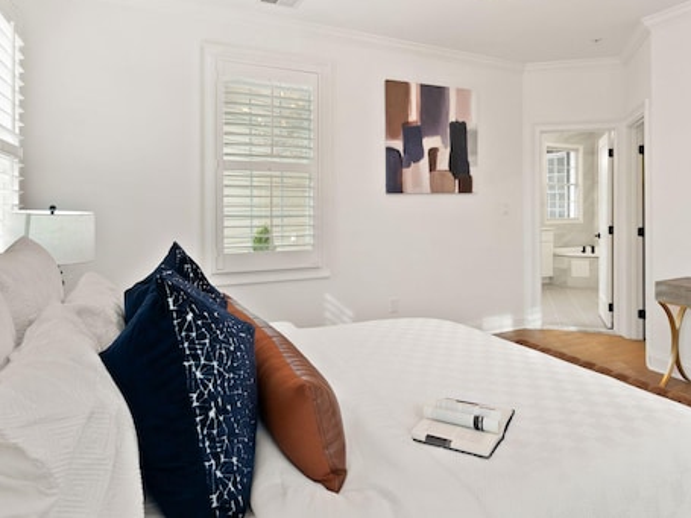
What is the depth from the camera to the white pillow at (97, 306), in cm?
159.7
